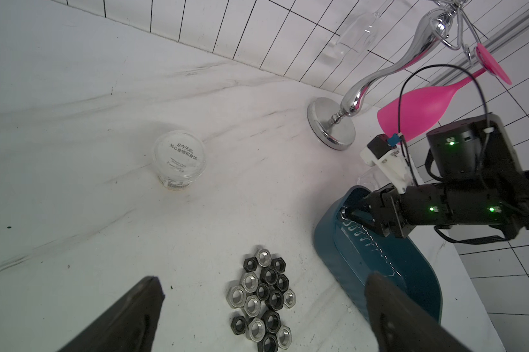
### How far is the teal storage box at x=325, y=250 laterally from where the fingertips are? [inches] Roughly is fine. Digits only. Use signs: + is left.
-5

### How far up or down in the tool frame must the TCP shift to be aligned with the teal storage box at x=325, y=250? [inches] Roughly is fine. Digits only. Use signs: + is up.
-8

